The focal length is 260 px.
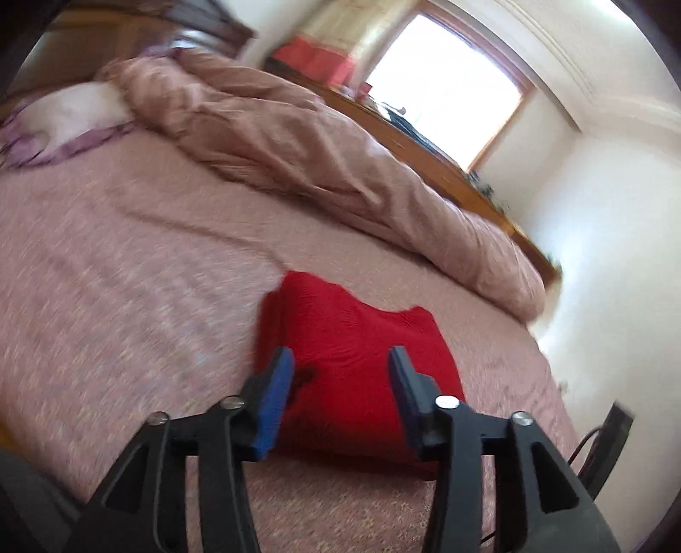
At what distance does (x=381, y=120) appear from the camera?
1.909 metres

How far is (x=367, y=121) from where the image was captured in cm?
192.7

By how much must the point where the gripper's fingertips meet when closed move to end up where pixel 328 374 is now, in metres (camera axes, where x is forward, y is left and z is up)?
(0.044, 0.008, -0.027)

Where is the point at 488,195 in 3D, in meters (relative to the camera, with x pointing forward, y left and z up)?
(2.378, -1.579, 0.965)

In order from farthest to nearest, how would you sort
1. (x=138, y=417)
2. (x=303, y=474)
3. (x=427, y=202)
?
(x=427, y=202)
(x=303, y=474)
(x=138, y=417)

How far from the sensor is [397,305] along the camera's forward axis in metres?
0.461

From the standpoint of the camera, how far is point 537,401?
0.481 meters

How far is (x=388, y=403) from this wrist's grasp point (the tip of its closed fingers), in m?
0.080

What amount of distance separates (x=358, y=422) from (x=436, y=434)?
0.105m

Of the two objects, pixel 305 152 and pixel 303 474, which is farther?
pixel 305 152

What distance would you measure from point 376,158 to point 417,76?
2.490 m

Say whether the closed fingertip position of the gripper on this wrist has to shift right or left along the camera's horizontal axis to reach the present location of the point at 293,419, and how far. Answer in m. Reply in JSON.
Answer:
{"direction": "left", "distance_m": 0.031}

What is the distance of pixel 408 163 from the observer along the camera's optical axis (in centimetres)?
208.2

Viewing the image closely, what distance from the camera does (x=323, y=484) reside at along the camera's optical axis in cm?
17.7

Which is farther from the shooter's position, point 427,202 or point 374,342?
point 427,202

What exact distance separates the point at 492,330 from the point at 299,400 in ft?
2.128

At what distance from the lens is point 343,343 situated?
20.7 centimetres

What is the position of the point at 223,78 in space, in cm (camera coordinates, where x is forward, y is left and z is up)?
(62.0, 40.3, 71.2)

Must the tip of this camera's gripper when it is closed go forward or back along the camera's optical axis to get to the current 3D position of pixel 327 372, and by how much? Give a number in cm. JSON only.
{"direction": "forward", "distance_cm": 4.4}

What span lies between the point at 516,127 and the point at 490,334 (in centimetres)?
281.2

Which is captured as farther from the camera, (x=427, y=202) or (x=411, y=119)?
(x=411, y=119)

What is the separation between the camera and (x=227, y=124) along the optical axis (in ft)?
1.398

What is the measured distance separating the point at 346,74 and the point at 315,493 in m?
2.675

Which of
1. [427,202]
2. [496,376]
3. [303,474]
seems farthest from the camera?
[427,202]

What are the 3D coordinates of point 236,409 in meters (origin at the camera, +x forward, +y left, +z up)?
(0.070, 0.033, -0.039)

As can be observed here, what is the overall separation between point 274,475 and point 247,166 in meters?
0.525

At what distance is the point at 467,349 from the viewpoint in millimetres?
487
